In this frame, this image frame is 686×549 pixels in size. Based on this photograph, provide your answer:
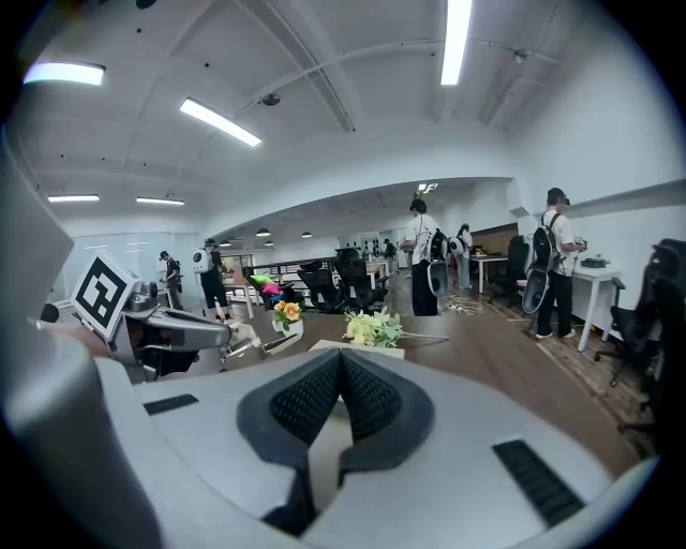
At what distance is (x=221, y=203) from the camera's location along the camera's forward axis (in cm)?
379.4

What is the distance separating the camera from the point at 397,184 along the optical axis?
2.41m

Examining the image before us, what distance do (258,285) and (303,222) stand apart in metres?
3.04

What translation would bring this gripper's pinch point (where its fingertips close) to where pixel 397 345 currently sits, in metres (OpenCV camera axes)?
(0.167, 0.176, 0.350)

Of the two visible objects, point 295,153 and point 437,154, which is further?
point 295,153

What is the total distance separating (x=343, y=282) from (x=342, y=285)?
6.38 inches

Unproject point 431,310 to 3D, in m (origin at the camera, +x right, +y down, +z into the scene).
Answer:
(1.146, 0.520, 1.956)

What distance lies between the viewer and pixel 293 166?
9.574ft

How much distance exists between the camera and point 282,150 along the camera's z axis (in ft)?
9.52

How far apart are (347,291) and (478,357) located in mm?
1861

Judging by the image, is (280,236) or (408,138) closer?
(408,138)

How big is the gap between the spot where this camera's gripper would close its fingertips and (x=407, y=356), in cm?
38.8

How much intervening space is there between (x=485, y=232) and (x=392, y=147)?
295.1 cm

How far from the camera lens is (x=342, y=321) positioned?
69.4 centimetres

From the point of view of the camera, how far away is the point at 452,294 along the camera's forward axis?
2.92 meters

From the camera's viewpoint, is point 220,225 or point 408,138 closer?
point 408,138

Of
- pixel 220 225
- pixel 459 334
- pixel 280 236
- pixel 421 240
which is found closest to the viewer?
pixel 459 334

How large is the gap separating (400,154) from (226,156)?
370.0cm

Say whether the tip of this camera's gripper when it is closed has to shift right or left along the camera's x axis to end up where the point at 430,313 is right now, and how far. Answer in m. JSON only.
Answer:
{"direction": "right", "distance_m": 1.144}

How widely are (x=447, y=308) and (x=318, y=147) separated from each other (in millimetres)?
3734

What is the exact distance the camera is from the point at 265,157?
308.7cm

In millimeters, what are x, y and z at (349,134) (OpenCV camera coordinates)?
(97, -2526, 2461)

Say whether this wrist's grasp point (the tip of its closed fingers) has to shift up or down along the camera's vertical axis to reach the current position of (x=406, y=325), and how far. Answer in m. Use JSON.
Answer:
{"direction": "down", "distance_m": 0.152}

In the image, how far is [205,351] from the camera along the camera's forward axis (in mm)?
459

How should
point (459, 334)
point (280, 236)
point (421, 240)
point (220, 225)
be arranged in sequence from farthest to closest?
point (280, 236)
point (220, 225)
point (421, 240)
point (459, 334)

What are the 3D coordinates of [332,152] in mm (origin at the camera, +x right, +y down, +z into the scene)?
(-223, -2218, 2626)

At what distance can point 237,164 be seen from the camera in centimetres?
312.8
